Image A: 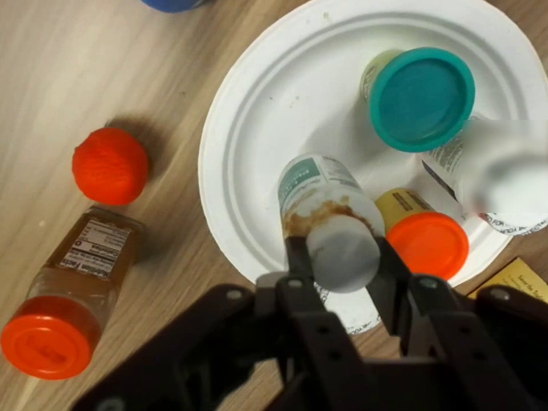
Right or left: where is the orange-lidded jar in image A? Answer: Left
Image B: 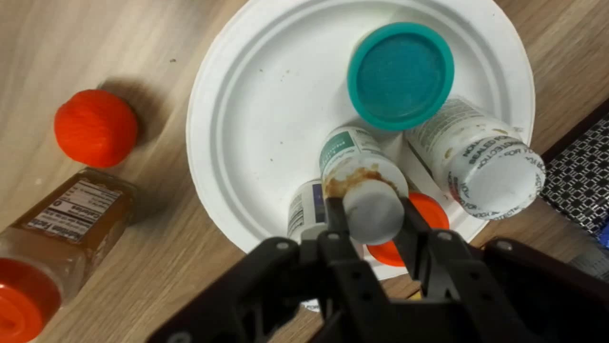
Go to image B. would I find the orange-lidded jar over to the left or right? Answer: Right
